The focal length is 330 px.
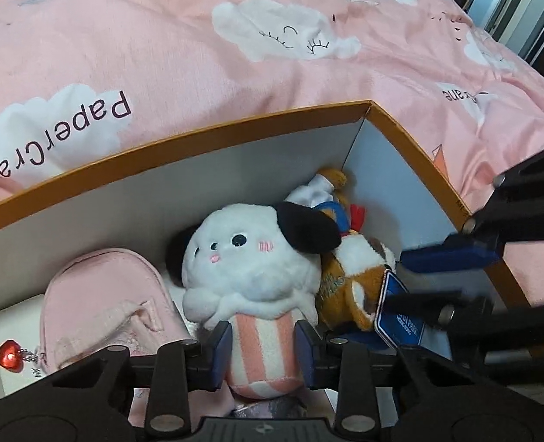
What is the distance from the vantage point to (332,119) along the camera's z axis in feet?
0.577

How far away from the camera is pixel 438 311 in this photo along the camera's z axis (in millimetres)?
143

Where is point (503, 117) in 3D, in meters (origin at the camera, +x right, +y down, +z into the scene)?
(0.280, -0.132, 0.303)

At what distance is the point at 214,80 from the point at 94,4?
7.03 inches

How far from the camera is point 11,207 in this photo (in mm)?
104

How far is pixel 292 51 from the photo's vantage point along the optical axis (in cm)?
33.8

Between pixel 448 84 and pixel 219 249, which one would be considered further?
pixel 448 84

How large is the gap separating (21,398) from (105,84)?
23.5cm

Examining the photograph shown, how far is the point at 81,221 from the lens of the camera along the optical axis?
5.31 inches

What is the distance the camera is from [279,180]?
0.196 m

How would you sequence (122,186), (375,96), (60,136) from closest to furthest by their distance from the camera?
(122,186), (60,136), (375,96)

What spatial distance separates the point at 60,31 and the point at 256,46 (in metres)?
0.206

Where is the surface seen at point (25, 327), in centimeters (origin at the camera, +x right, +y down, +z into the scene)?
(-14.2, 5.8, 13.8)

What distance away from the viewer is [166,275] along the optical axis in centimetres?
19.3

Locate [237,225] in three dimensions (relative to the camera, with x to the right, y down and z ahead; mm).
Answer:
(-18, 2, 168)

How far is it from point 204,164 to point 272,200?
65 mm

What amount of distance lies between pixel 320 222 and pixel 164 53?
7.63 inches

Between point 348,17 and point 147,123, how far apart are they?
0.385 meters

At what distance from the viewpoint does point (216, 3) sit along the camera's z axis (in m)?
0.315

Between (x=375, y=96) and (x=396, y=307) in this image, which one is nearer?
(x=396, y=307)

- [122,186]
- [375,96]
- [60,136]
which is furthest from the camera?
[375,96]

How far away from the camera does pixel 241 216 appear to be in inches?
6.73
